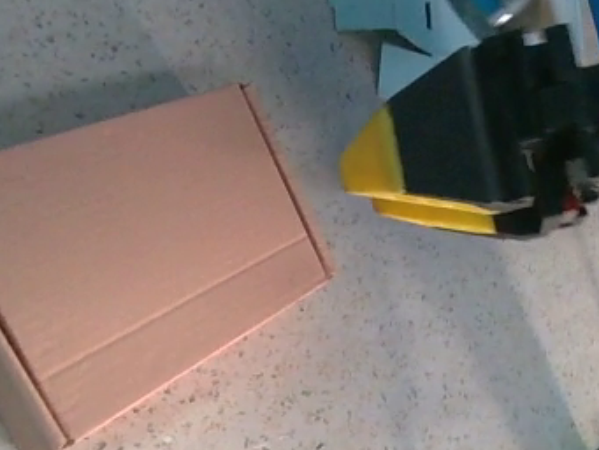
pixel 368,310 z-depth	15.6 inches
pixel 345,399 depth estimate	14.5 inches
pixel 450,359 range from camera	16.9 inches
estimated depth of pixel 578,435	19.7 inches
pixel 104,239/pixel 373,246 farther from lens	pixel 373,246
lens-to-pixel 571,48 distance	9.7 inches
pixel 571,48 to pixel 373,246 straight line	7.5 inches
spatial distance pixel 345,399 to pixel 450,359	3.8 inches
